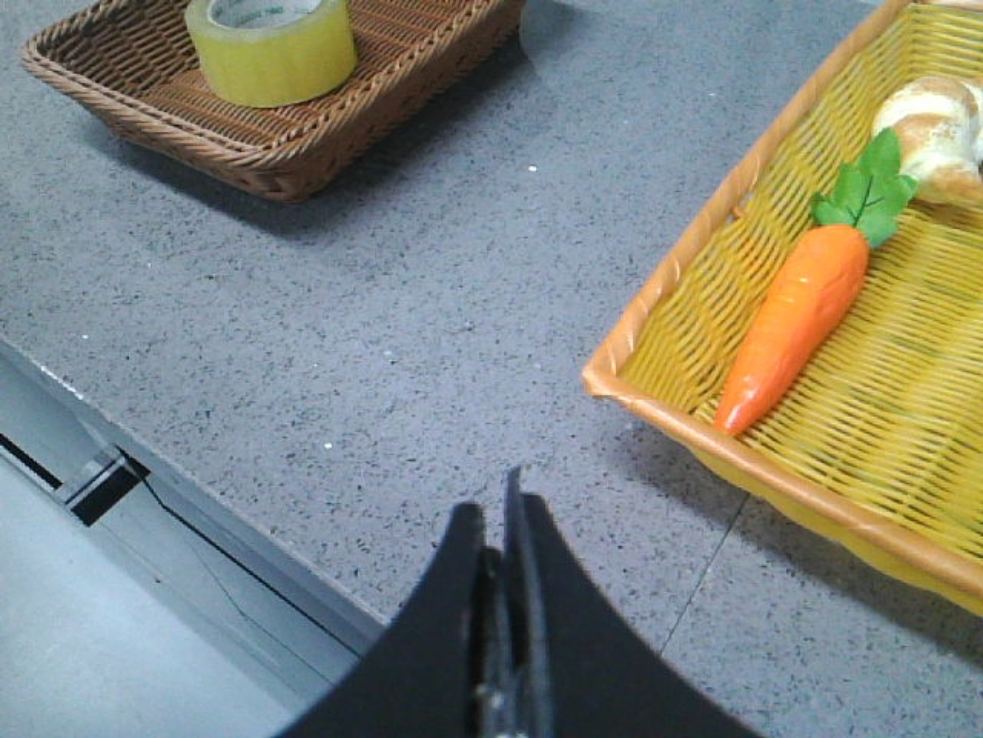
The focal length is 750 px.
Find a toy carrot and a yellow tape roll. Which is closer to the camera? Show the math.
Toy carrot: pixel (817, 283), depth ≈ 36.7 cm
Yellow tape roll: pixel (268, 53), depth ≈ 50.4 cm
Comparison: 36.7 < 50.4
Closer: toy carrot
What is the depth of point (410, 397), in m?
0.384
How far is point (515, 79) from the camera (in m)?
0.574
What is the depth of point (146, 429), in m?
0.377
